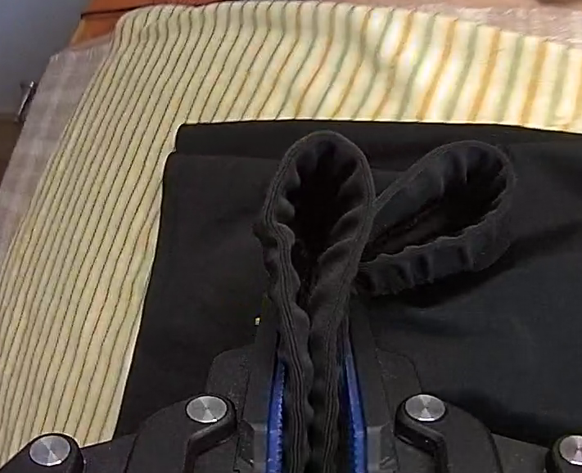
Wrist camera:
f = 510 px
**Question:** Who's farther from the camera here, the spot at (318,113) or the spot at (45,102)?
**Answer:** The spot at (45,102).

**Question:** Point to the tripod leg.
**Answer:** There isn't a tripod leg in this view.

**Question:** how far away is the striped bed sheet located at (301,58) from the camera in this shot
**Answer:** 0.206 m.

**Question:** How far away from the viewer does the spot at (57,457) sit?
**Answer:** 0.068 m.

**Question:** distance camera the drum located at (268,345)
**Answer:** I can't see the drum here.

